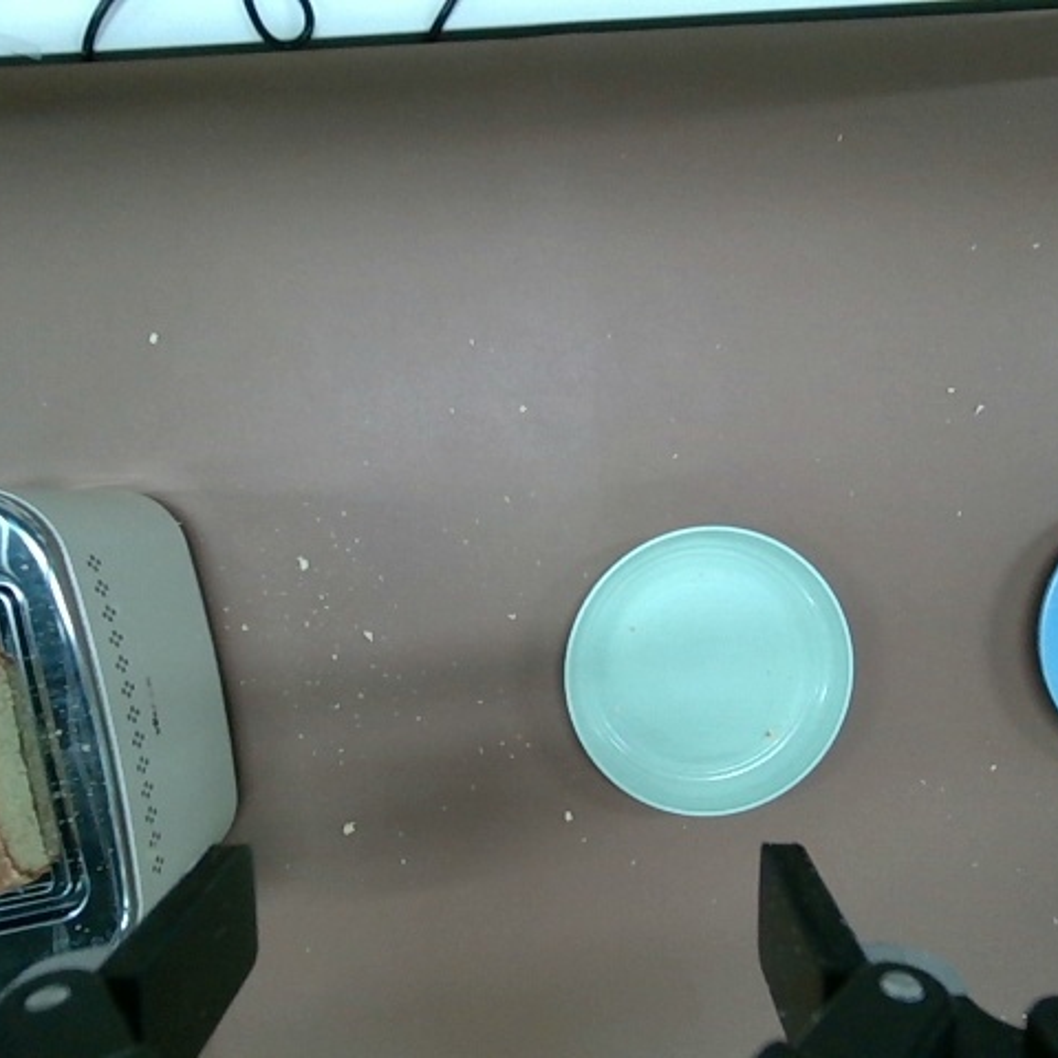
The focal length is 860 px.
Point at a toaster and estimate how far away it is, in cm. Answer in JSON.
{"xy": [69, 578], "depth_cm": 40.2}
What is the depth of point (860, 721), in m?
0.610
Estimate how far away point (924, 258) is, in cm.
59.7
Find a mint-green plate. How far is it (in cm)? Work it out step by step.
Pixel: (706, 677)
Opposite edges: (708, 527), (708, 814)
Size in pixels = 814 - 527 = 287 px
Real size: about 19.8 cm
Distance = focal length * real size / size in pixels = 860 * 19.8 / 287 = 59.3 cm
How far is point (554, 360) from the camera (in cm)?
58.3
